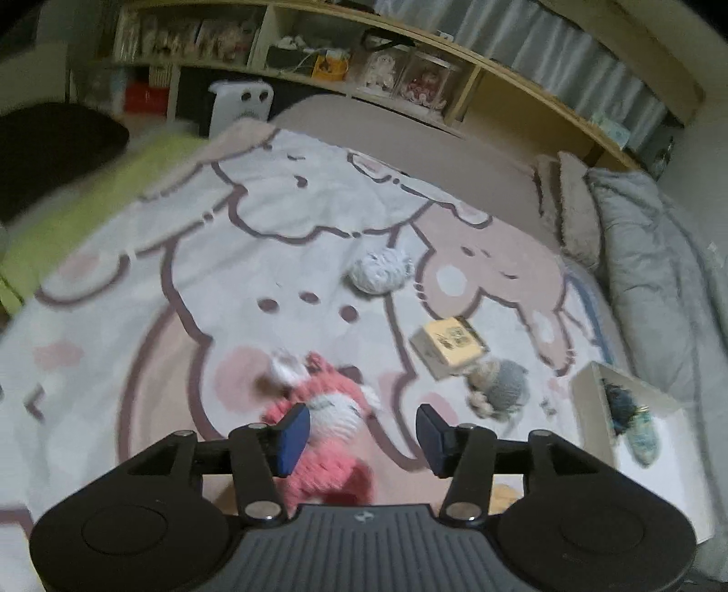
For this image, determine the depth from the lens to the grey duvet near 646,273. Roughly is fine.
approximately 57 cm
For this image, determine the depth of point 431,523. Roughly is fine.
approximately 6 cm
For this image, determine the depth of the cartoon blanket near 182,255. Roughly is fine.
approximately 29 cm
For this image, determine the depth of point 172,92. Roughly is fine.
approximately 86 cm
